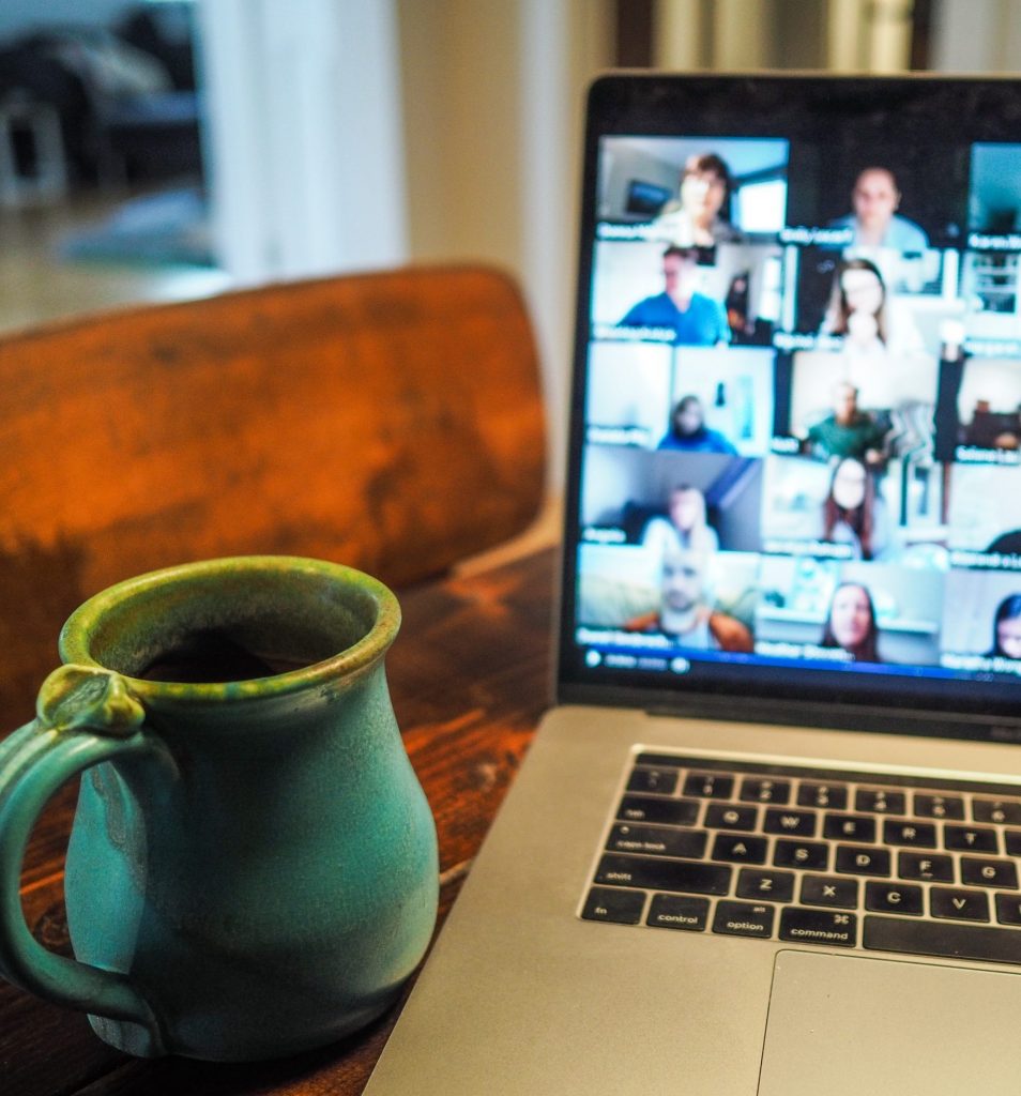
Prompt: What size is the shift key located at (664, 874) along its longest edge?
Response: ~0.039m.

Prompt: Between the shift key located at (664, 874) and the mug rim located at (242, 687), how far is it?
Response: ~0.162m.

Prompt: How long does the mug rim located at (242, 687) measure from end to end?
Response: ~0.086m.

